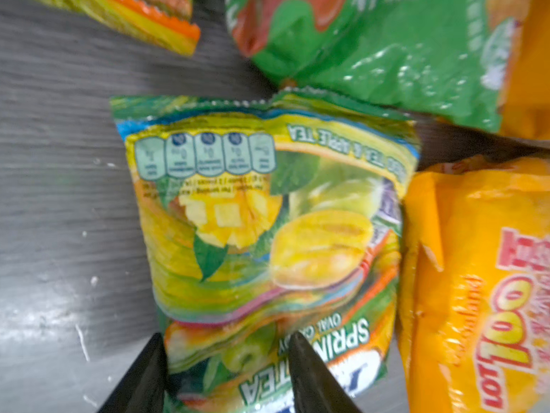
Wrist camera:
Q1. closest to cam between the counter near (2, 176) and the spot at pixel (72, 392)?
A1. The counter near (2, 176) is nearer.

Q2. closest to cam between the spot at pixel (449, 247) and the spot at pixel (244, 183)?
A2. The spot at pixel (244, 183) is nearer.

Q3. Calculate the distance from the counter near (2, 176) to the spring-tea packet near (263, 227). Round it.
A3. About 0.08 m apart.

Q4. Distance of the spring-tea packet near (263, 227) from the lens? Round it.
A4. About 0.08 m from the camera.

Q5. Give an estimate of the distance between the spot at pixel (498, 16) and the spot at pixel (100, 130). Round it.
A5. 0.13 m

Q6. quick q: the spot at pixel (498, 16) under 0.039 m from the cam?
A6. no

